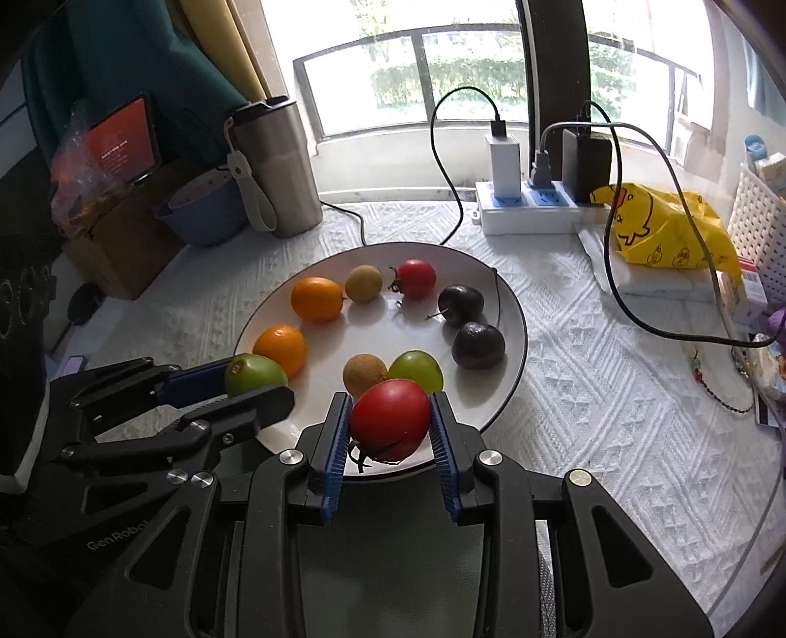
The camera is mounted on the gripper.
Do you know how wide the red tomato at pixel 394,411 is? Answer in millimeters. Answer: The red tomato at pixel 394,411: about 31 millimeters.
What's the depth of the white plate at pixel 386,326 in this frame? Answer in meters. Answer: About 0.205 meters from the camera.
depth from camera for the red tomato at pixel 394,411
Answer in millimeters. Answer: Approximately 104 millimeters.
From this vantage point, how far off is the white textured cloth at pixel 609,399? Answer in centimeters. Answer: I'd estimate 13.7 centimeters.
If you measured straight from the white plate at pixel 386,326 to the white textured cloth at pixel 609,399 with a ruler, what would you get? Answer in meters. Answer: approx 0.153 meters
